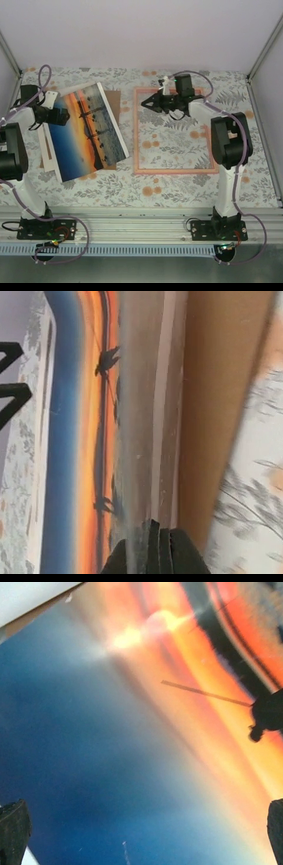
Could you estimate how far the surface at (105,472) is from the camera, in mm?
363
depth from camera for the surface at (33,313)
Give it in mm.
605
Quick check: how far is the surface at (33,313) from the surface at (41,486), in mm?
264
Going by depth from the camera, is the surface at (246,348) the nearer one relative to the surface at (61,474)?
yep
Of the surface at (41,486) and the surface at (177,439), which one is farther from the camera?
surface at (41,486)
